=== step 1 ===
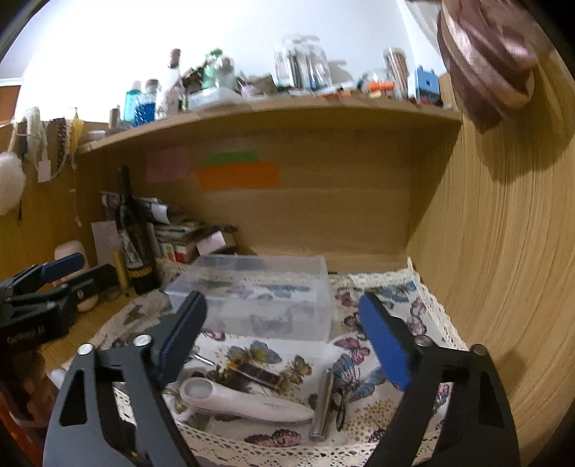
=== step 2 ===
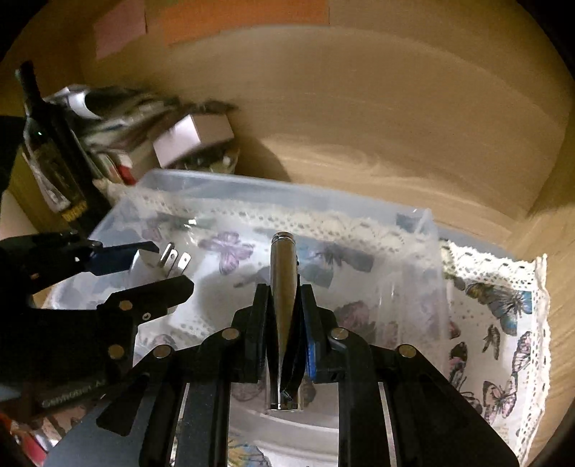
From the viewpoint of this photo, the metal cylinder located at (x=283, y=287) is 4 in away.
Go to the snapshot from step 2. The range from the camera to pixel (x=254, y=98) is 9 in.
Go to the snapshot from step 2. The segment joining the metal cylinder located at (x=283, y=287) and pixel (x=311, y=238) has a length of 4 in.
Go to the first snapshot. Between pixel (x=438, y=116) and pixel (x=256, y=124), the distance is 12 in.
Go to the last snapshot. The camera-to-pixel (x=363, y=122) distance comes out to 8 in.
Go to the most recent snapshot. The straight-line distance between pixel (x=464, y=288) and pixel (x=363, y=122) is 8 in.
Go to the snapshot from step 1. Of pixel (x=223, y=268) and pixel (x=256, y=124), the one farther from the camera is pixel (x=223, y=268).
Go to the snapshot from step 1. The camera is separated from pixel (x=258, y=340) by 12 in.
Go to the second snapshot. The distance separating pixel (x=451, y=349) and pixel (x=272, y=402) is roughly 6 in.
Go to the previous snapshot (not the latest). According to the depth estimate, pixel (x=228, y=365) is 10 in from the camera.
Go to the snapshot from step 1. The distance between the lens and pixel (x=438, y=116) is 9 in.
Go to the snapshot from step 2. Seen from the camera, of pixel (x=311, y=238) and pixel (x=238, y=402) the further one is pixel (x=311, y=238).
